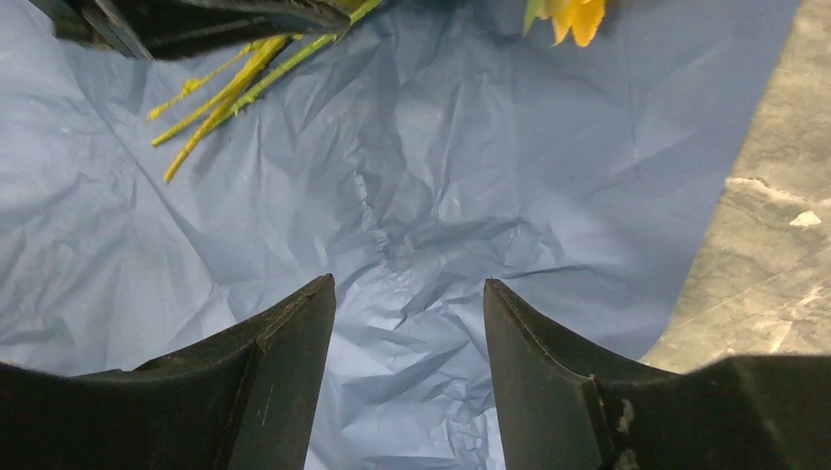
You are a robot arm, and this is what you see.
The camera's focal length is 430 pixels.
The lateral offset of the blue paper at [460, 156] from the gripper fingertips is 1.0 in to the right.
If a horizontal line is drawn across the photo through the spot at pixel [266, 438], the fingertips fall above it.
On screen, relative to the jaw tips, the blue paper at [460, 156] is higher.
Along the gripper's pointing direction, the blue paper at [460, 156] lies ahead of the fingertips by 4.0 in.
